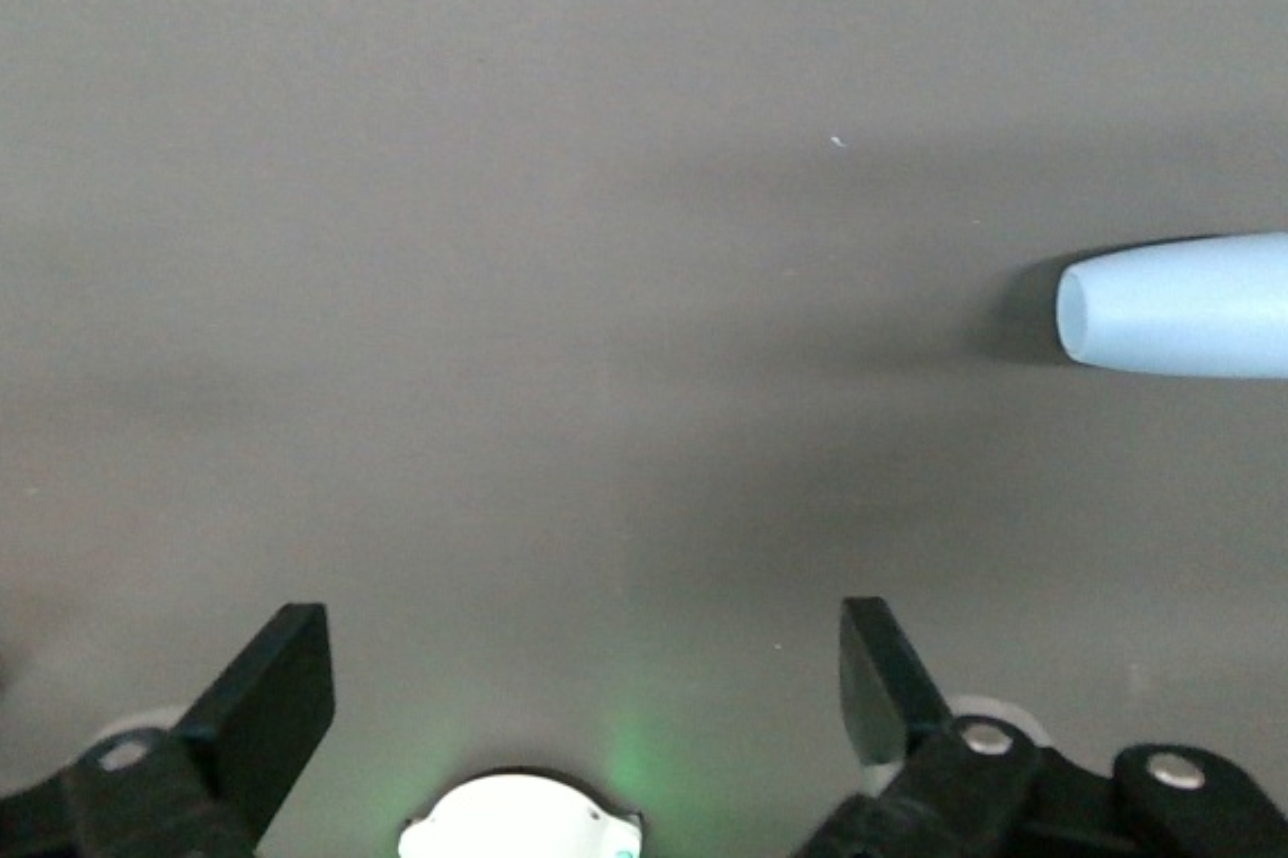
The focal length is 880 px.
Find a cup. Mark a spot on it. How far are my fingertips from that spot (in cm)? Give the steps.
Where the fingertips would meet: pixel (589, 657), depth ≈ 16.4 cm
Cup: pixel (1235, 305), depth ≈ 42.0 cm
Ahead = object depth - fingertip depth = 42.0 - 16.4 = 25.6 cm
Right of the fingertips ≈ 29.7 cm
Down from the fingertips ≈ -7.3 cm
Total distance = √(ahead² + right² + down²) = √(25.6² + 29.7² + (-7.3)²) = 39.9 cm
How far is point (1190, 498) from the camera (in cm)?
55.3
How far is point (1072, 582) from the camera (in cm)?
58.0
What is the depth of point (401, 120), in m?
0.466
